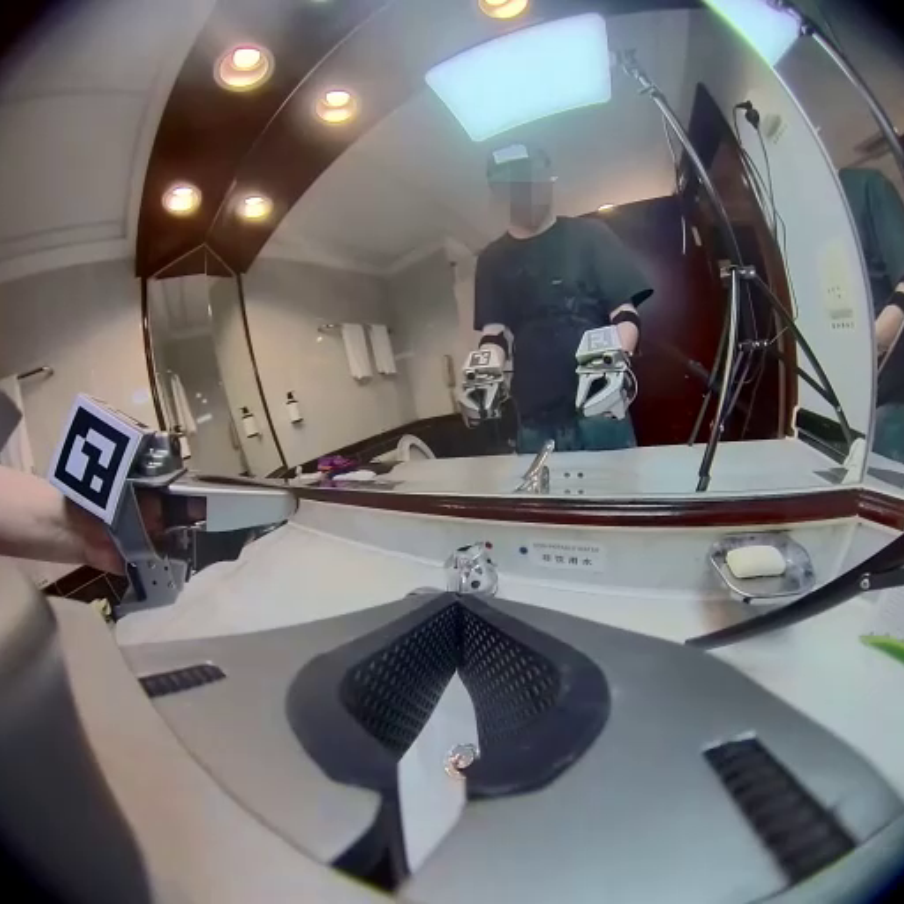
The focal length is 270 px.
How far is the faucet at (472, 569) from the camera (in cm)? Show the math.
True size ≈ 5.1 cm
Opposite edges: (445, 569), (495, 569)
Size in the image = 495 − 445 = 50 px
Depth = focal length × true size ÷ size in the image = 270 × 5.1 ÷ 50 = 27.5 cm
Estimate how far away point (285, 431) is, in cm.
127.3
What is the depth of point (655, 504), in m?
0.244
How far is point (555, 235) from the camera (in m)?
0.640
